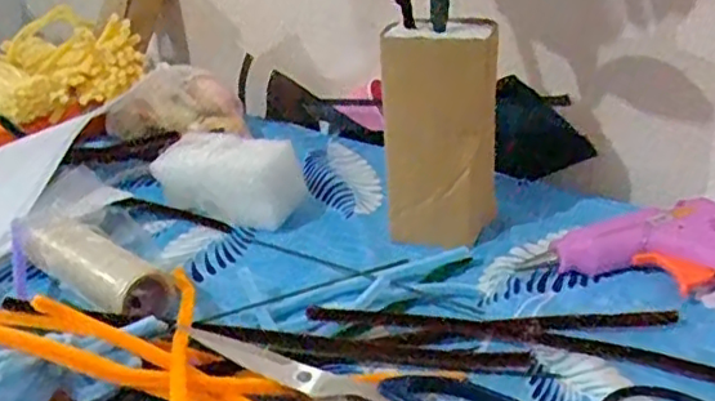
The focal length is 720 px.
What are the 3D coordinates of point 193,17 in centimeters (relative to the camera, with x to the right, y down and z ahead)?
(-18.5, -20.6, 81.5)

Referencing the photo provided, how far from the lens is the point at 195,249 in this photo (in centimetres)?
48.9

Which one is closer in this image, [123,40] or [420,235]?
[420,235]

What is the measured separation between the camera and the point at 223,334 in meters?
0.366

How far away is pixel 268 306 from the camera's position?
1.322 feet

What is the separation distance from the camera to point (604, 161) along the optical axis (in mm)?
523

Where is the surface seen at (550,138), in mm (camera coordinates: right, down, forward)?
(142, -46, 533)

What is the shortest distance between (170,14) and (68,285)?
501mm

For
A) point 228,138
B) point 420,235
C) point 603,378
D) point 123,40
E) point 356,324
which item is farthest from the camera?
point 123,40

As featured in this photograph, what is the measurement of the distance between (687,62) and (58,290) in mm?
415

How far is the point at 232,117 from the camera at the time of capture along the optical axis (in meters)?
0.637

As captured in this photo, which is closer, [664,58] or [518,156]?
[664,58]

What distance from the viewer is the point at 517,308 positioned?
0.398 m

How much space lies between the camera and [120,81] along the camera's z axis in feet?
2.175

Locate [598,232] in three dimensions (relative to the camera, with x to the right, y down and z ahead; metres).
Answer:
(0.136, 0.018, 0.409)

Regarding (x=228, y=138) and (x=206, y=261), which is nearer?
(x=206, y=261)

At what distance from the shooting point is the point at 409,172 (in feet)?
1.475

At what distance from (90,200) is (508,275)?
1.041 ft

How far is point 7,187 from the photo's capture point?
0.525 metres

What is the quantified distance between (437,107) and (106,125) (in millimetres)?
371

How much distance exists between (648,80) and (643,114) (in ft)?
0.077

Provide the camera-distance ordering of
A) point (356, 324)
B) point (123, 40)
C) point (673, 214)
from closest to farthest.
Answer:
1. point (356, 324)
2. point (673, 214)
3. point (123, 40)

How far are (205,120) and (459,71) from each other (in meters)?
0.284
